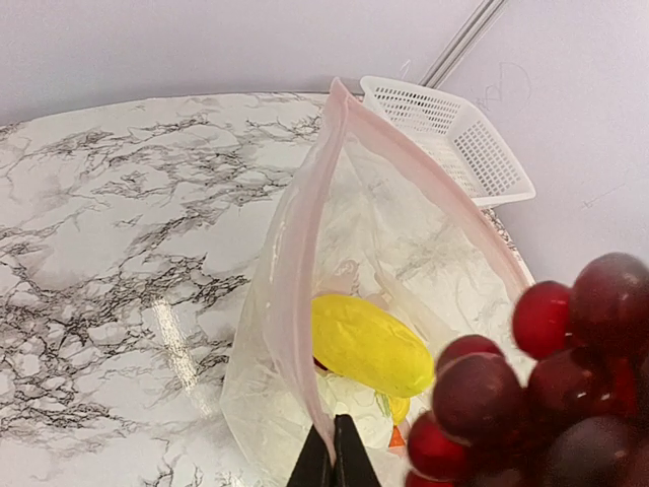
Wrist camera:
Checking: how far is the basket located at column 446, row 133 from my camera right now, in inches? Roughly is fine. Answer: 28 inches
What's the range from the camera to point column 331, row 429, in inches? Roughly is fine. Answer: 3 inches
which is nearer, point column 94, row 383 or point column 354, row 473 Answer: point column 354, row 473
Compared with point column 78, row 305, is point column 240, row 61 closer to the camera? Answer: no
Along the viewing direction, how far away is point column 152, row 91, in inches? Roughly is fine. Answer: 17 inches
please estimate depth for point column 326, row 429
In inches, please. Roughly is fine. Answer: 3 inches
